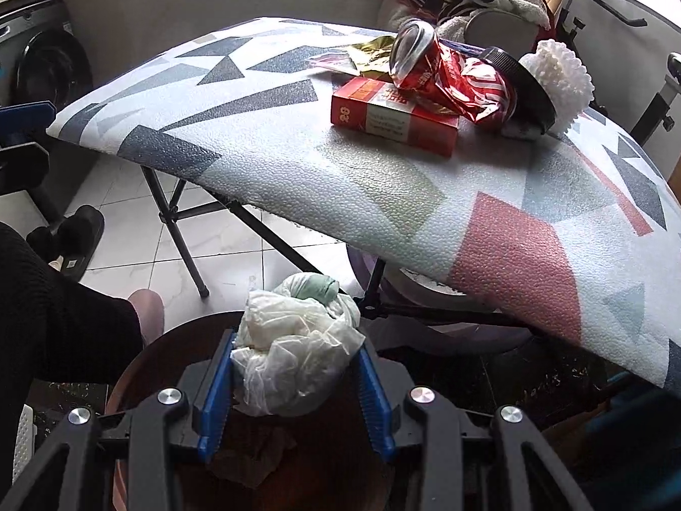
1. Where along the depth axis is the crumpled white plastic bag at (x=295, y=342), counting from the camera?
around 0.104 meters
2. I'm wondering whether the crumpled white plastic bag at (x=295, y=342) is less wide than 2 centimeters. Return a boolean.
false
